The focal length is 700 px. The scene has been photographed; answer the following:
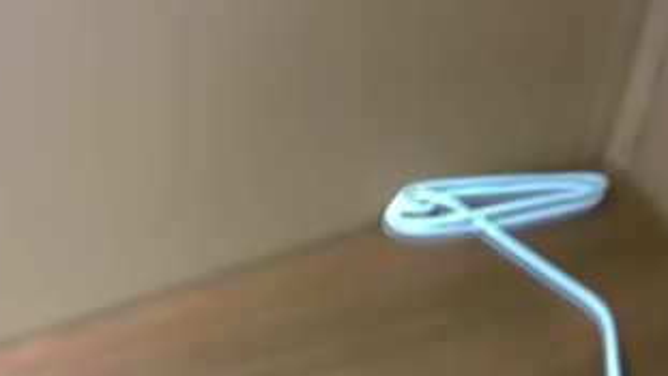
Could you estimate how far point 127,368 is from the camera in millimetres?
570

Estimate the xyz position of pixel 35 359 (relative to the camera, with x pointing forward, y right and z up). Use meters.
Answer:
(0.582, -0.254, -0.146)

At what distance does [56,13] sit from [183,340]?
0.921 feet

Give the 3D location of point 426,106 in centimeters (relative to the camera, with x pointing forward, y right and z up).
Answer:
(60.3, 7.9, 6.9)

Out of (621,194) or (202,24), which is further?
(621,194)

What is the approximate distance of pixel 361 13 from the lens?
525mm

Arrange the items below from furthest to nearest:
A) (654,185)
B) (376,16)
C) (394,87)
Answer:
(654,185)
(394,87)
(376,16)

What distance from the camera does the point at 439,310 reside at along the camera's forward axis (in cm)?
59.2

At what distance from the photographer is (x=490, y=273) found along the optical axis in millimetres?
618

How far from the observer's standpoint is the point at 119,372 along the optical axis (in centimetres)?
56.7

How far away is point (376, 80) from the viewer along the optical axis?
0.568 metres

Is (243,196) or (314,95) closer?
(314,95)

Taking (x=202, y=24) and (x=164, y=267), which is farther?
(x=164, y=267)

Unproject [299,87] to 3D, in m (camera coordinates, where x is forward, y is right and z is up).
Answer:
(0.546, -0.026, 0.077)

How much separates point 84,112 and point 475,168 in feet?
1.187

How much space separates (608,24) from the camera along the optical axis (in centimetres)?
62.0

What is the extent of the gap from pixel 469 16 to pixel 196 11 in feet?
0.709

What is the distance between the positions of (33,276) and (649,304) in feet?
1.691

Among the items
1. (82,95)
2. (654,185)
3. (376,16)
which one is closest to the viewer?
(82,95)

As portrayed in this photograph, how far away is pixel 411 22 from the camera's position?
0.544 metres

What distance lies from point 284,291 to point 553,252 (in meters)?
0.247

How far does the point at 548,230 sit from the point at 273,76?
30.0 centimetres

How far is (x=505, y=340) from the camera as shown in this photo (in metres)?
0.564
